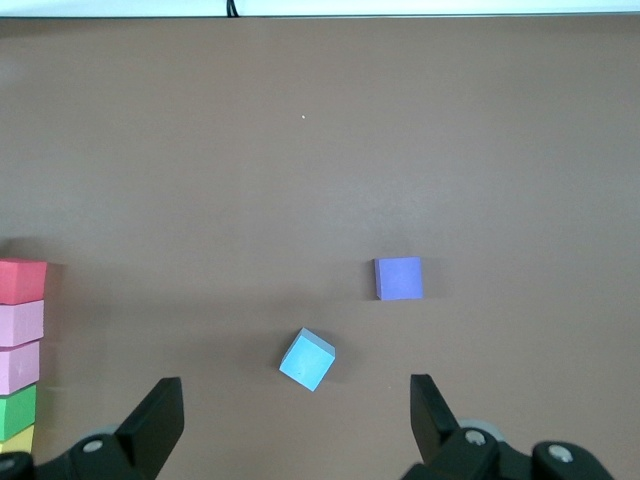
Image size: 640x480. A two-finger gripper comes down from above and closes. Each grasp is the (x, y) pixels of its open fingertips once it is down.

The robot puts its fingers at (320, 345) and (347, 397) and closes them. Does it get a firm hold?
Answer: No

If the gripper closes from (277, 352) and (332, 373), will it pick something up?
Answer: Yes

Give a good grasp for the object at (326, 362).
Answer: [[285, 342], [330, 371]]

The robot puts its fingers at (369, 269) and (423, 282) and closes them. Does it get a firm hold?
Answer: Yes

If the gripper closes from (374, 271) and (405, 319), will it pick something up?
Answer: No

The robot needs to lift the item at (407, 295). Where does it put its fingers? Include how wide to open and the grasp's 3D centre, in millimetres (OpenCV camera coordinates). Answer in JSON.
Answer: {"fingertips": [[371, 278], [423, 275]], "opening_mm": 79, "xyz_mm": [113, 53, 583]}

